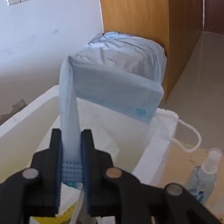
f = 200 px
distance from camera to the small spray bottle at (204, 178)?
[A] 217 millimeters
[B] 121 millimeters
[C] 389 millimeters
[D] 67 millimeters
A

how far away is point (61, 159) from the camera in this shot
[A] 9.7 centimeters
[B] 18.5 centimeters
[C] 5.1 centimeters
A

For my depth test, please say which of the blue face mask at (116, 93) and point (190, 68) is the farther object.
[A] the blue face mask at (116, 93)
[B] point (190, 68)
B

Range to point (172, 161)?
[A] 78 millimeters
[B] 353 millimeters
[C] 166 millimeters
B

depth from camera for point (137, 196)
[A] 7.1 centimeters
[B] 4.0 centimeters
A

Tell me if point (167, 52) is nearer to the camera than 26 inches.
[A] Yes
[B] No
B

